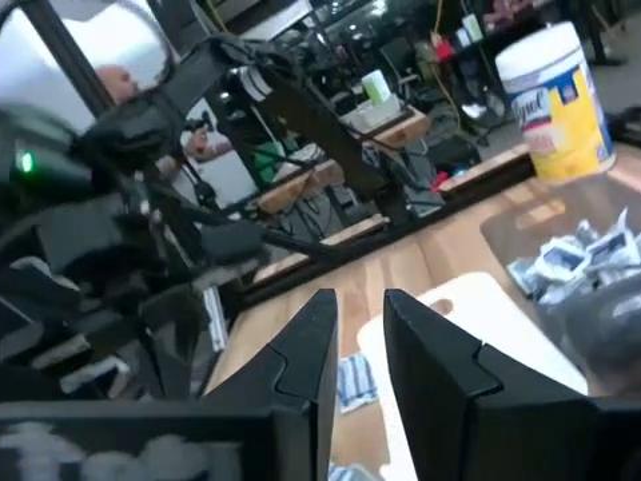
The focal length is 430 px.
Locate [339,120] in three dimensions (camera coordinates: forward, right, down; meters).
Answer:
(0.651, 0.029, -0.179)

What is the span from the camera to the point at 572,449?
41 millimetres

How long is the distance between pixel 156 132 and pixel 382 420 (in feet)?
1.114

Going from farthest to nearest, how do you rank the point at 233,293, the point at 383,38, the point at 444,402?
the point at 383,38
the point at 233,293
the point at 444,402

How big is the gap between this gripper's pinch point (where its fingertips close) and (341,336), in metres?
0.504

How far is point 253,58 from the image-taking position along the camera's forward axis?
52.3 centimetres

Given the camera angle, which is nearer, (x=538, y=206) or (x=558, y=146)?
(x=538, y=206)

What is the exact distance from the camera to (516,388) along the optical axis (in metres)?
0.061

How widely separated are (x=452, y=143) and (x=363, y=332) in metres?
2.465

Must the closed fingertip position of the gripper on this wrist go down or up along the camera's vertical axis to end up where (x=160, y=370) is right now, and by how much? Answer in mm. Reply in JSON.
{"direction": "down", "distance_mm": 65}

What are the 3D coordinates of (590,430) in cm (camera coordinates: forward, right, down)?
(3.9, 2.5, 1.7)

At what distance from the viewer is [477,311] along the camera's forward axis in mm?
390

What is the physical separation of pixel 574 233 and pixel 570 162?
0.686ft

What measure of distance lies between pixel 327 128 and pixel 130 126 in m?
0.343

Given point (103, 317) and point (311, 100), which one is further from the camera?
point (311, 100)

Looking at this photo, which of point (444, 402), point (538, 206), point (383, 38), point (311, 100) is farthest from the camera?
point (383, 38)

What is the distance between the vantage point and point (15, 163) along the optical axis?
0.284 meters

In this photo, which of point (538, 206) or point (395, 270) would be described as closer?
point (538, 206)

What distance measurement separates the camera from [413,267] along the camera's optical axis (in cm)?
66.5

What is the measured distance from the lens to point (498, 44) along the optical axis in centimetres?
429.1

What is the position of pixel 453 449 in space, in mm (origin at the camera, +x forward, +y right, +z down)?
(68, 21, 33)

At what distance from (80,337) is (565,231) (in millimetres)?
471

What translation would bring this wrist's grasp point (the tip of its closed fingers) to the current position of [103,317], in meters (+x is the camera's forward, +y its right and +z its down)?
(0.176, -0.154, 0.032)

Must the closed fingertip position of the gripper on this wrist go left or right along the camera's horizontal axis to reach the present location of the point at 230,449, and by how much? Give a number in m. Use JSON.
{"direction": "left", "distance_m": 0.019}

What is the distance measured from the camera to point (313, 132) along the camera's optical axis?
643mm

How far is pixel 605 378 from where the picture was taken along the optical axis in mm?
334
